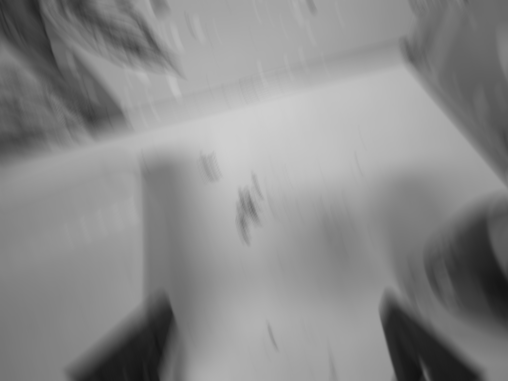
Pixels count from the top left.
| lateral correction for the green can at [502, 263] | right |
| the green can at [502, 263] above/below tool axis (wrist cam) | up: 2 cm |
